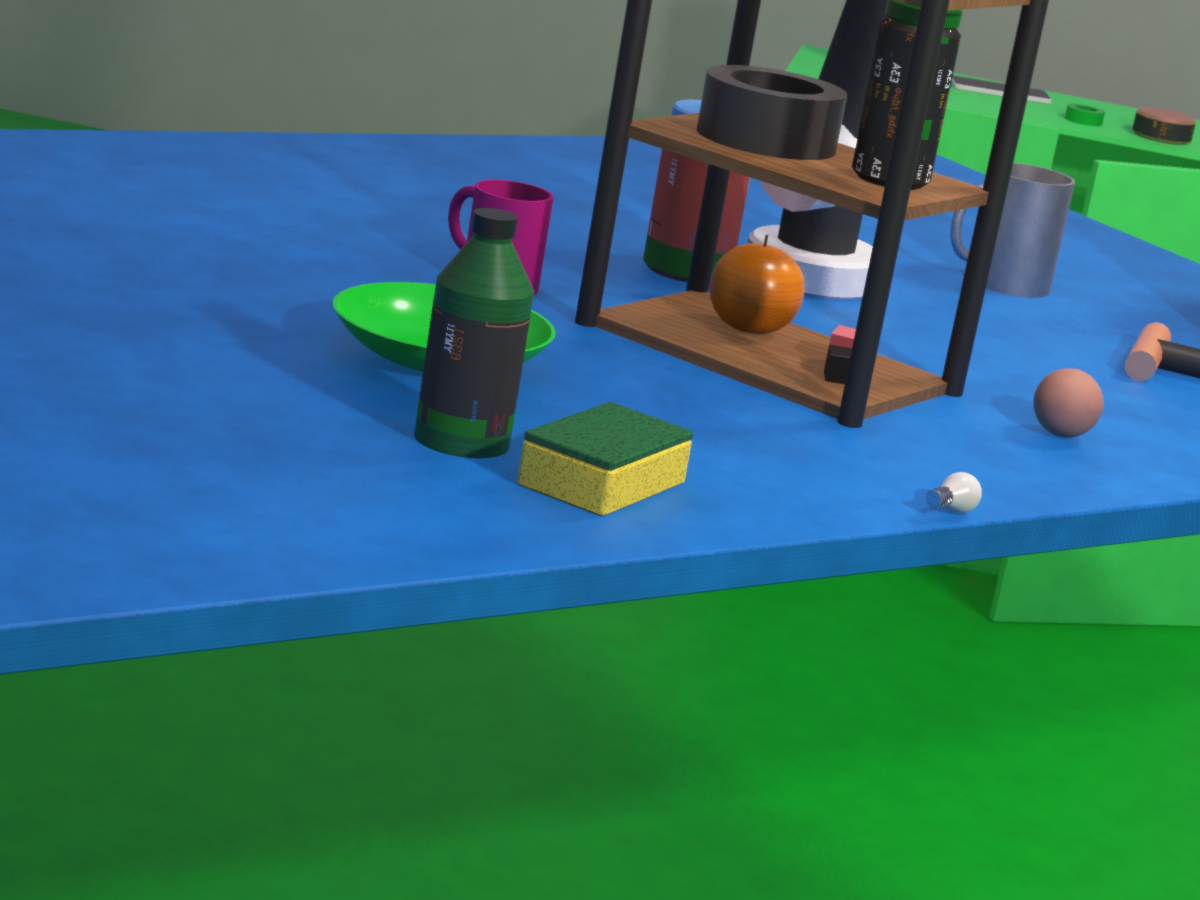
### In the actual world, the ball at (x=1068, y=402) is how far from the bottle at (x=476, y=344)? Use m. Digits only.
0.51

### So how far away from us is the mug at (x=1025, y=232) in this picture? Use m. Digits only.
2.36

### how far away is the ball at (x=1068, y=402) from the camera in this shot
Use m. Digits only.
1.96

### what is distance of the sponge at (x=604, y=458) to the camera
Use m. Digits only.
1.65

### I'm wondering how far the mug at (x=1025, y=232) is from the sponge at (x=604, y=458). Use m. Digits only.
0.84

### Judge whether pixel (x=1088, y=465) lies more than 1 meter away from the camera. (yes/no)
Yes.

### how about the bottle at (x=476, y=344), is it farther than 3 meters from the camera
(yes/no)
No.

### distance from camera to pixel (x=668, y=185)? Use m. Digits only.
2.22

